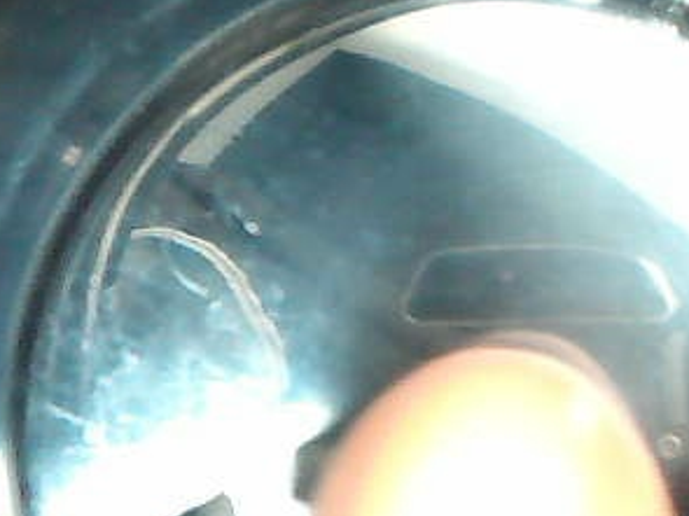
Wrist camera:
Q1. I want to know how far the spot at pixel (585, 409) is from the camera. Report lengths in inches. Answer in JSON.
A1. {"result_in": 4.2}

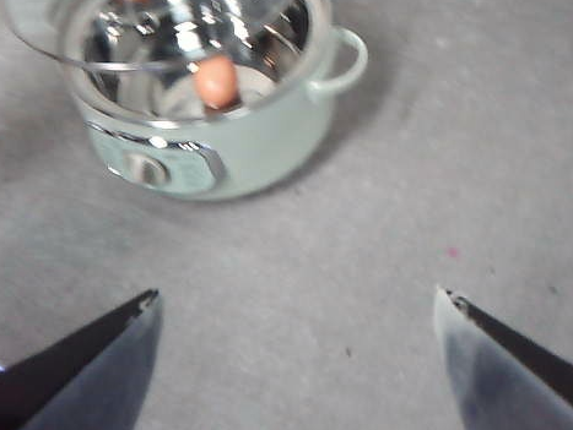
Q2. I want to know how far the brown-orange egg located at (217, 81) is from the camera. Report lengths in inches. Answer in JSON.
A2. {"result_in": 20.2}

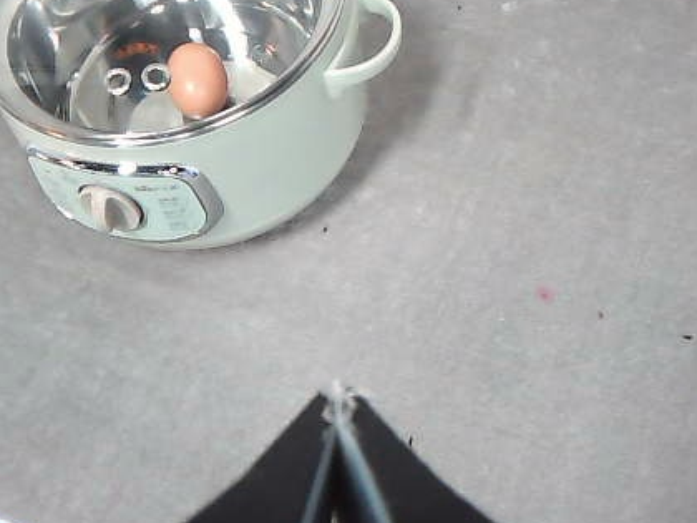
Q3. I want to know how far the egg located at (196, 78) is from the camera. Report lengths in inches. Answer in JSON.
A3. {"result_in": 19.8}

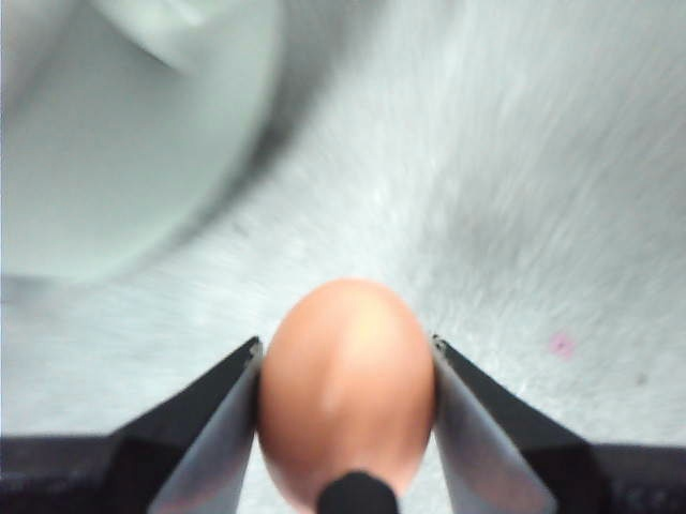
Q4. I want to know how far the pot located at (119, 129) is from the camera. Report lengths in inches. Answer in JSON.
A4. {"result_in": 5.4}

